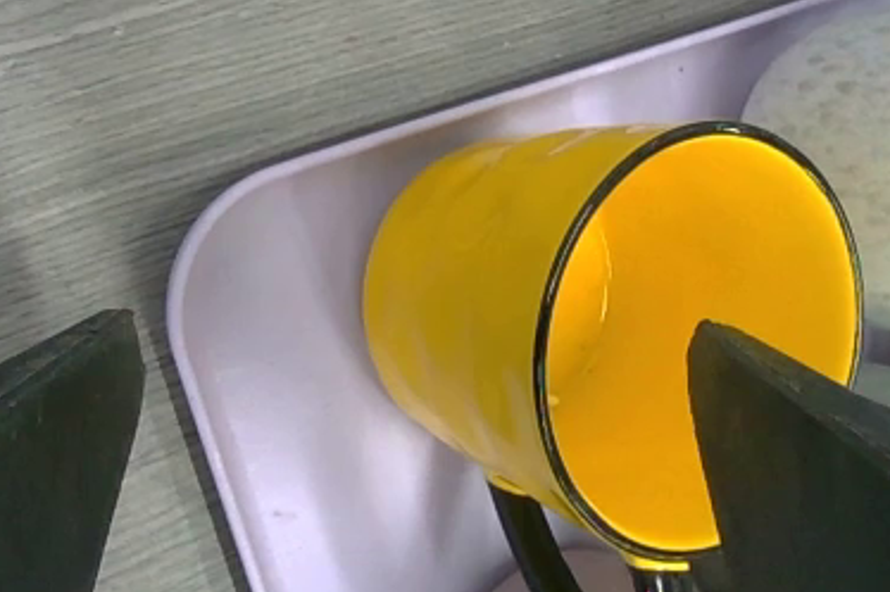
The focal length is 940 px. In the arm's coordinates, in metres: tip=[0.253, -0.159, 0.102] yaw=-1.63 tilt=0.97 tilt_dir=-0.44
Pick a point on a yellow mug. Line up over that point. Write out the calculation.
Yellow mug: pixel (550, 269)
Going straight down, the gripper lands at: (245, 291)
Offset right in the image ≈ 0.027 m
Offset up in the image ≈ 0.010 m
Image right, in the arm's axes = (cos(yaw), sin(yaw)) = (cos(-1.63), sin(-1.63)) = (-0.059, -0.998)
Image up, in the arm's axes = (-sin(yaw), cos(yaw)) = (0.998, -0.059)
Move = offset right × image right + offset up × image up = 0.027 × (-0.059, -0.998) + 0.010 × (0.998, -0.059) = (0.008, -0.028) m
New position = tip + move = (0.253, -0.159) + (0.008, -0.028) = (0.261, -0.187) m
Length of the move = √(0.008² + (-0.028)²) = 0.029 m
Lined up already (within 0.02 m)? 0.029 ≥ 0.02, so no
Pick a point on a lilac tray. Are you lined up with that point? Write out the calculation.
Lilac tray: pixel (365, 531)
Going straight down, the gripper lands at: (245, 291)
Offset right in the image ≈ 0.034 m
Offset up in the image ≈ -0.064 m
Image right, in the arm's axes = (cos(yaw), sin(yaw)) = (cos(-1.63), sin(-1.63)) = (-0.059, -0.998)
Image up, in the arm's axes = (-sin(yaw), cos(yaw)) = (0.998, -0.059)
Move = offset right × image right + offset up × image up = 0.034 × (-0.059, -0.998) + (-0.064) × (0.998, -0.059) = (-0.066, -0.030) m
New position = tip + move = (0.253, -0.159) + (-0.066, -0.030) = (0.187, -0.189) m
Length of the move = √((-0.066)² + (-0.030)²) = 0.072 m
Lined up (within 0.02 m)? 0.072 ≥ 0.02, so no
